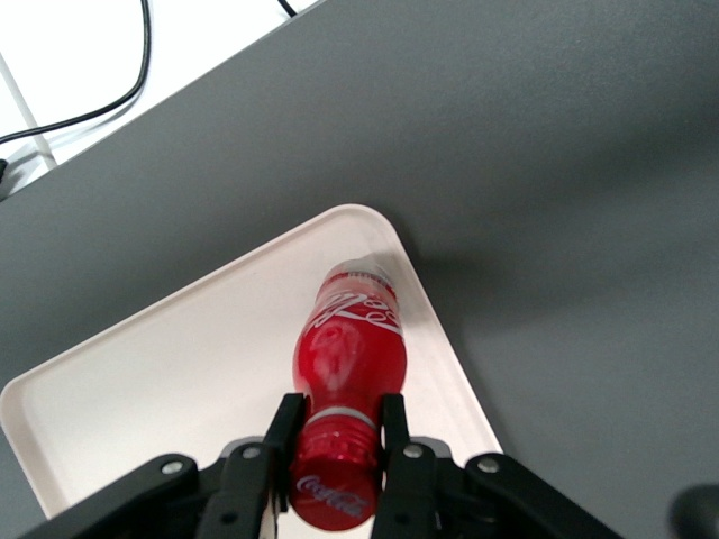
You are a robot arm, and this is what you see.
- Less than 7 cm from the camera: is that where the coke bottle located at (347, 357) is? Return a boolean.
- false
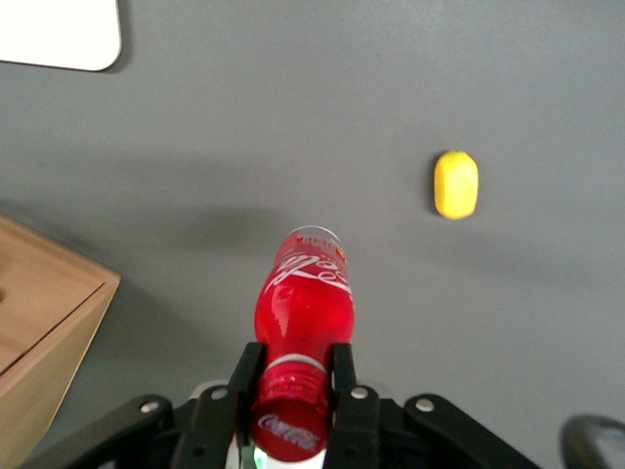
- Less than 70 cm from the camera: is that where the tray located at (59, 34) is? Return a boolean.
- true
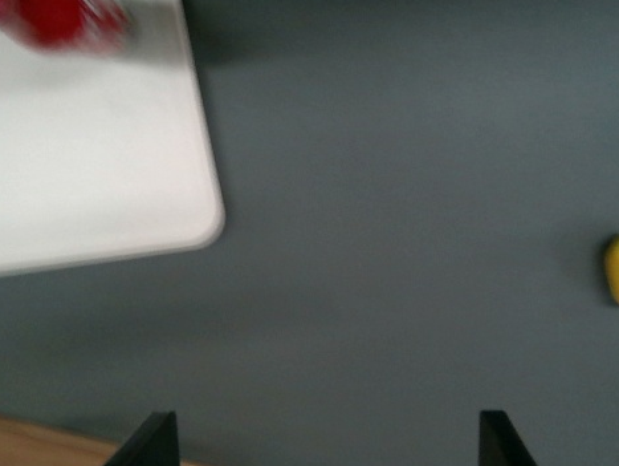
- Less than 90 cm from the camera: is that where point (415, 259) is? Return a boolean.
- true
